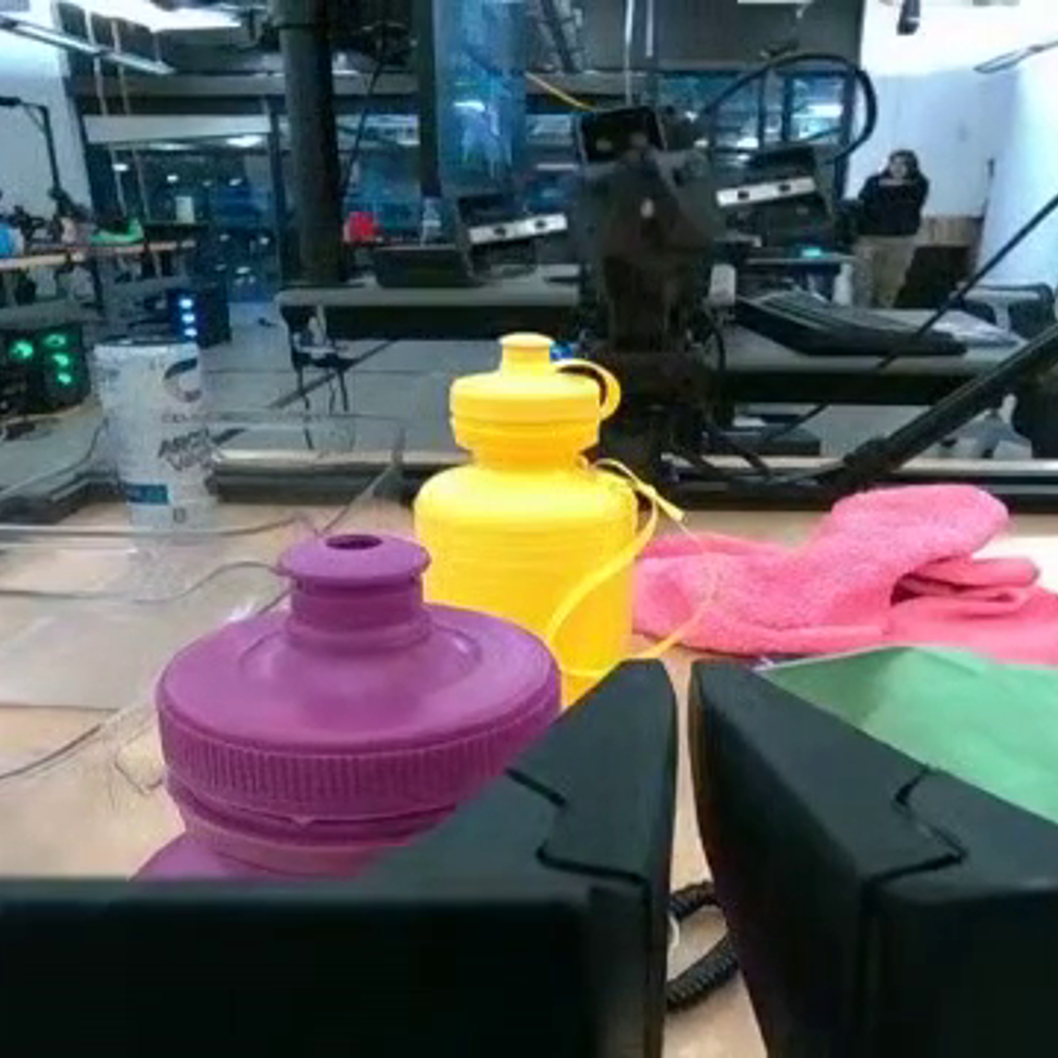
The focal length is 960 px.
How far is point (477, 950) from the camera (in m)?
0.033
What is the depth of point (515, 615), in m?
0.332
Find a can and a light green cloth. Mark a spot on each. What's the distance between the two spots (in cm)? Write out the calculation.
Can: at (148, 371), depth ≈ 58.1 cm
Light green cloth: at (1030, 730), depth ≈ 33.1 cm
Difference across the image ≈ 44.9 cm
Depth difference = 58.1 - 33.1 = 25.0 cm
Straight-line distance = √(difference across the image² + depth difference²) = √(44.9² + 25.0²) = 51.4 cm
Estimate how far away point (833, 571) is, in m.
0.462
